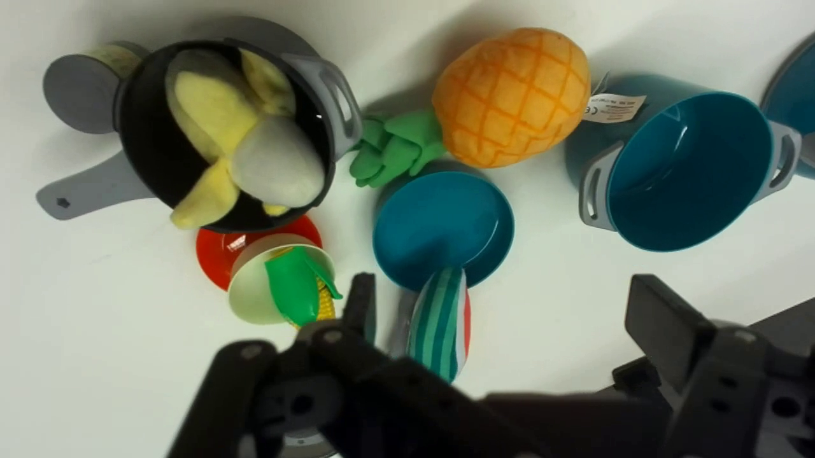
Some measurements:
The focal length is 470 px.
Which sideways nudge to the orange pineapple plush toy @ (516, 99) is the risky one with the yellow banana plush toy @ (216, 114) nearby, left or right from the camera's view? left
Which way does the yellow banana plush toy @ (216, 114) travel if it's shoved inward, toward the photo's middle, left or right? right
